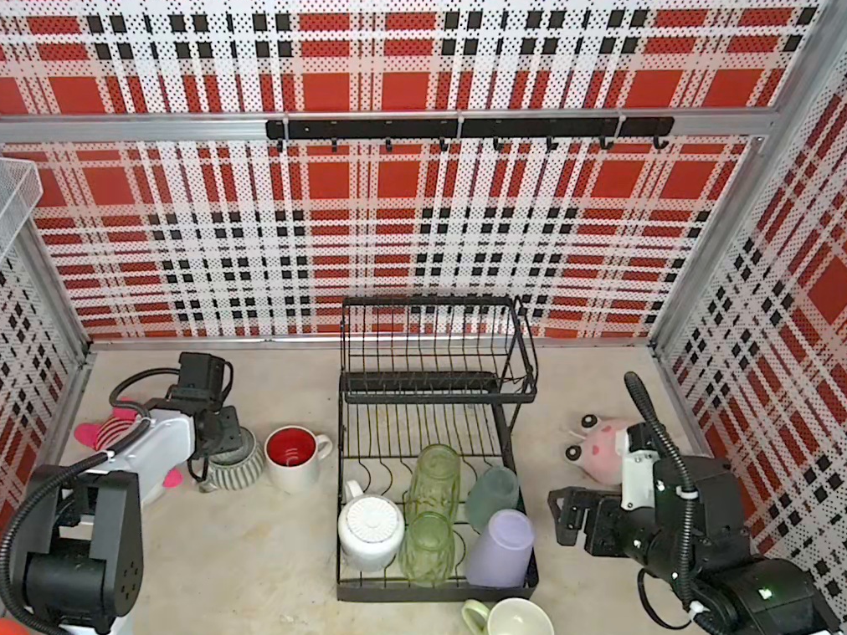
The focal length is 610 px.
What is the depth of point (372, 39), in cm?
83.8
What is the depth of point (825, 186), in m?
0.849
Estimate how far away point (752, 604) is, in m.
0.479
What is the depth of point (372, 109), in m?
0.913
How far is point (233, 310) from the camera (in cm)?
124.5
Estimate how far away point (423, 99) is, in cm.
90.5
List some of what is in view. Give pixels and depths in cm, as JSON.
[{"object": "green transparent glass mug", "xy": [426, 550], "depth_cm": 84.8}, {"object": "white ceramic mug", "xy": [372, 528], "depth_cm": 85.3}, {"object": "white mug red inside", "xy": [293, 454], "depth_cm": 103.4}]
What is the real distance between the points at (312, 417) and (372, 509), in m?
0.291
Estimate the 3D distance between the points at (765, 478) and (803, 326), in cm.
25.0
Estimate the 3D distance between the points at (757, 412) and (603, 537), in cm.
54.0
